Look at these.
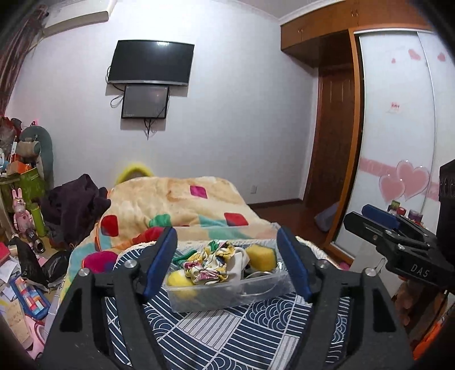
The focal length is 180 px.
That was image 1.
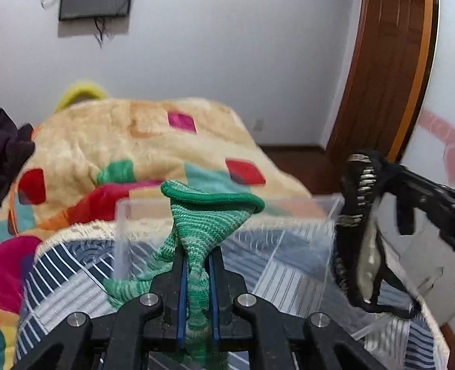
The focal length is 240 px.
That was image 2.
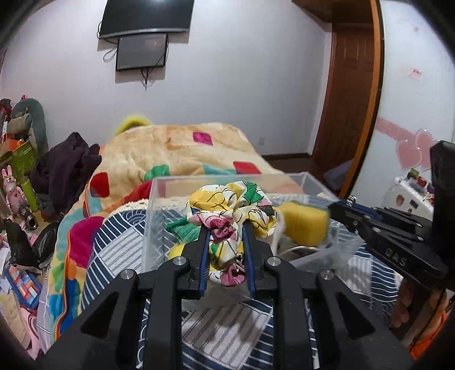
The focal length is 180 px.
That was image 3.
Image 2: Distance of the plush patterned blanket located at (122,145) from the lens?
That's 542 millimeters.
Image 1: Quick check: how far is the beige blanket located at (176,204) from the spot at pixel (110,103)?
I get 1189 millimeters.
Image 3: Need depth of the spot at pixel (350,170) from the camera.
Roughly 1117 millimeters.
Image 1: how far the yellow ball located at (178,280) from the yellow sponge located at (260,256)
roughly 128 millimeters
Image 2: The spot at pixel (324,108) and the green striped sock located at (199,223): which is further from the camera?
The spot at pixel (324,108) is the more distant one.
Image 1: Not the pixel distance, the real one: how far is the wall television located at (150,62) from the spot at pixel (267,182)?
Somewhere around 1815 millimeters.
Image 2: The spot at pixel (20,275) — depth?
The camera is 266 millimeters from the spot at pixel (20,275).
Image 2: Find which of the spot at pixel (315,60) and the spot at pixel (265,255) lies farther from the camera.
The spot at pixel (315,60) sits farther back.
